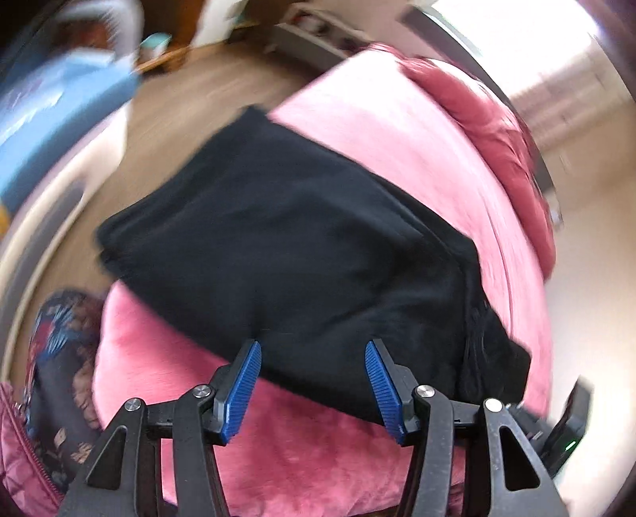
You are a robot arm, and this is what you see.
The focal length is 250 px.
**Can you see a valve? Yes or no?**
no

